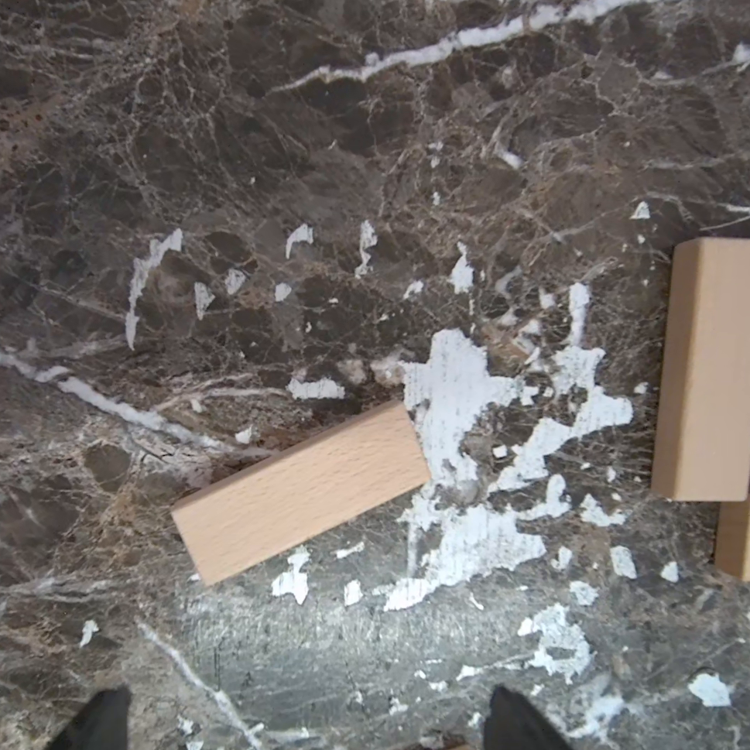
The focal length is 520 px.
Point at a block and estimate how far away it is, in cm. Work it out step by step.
Pixel: (352, 467)
Endpoints: (187, 546), (417, 438)
Apparent span = sqrt((417 - 187)^2 + (546 - 438)^2) = 254 px
True span ≈ 8.9 cm
Distance = focal length * true span / apparent span = 520 * 8.9 / 254 = 18.2 cm
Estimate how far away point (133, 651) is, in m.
0.201
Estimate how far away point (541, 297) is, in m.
0.196
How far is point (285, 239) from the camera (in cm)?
18.7
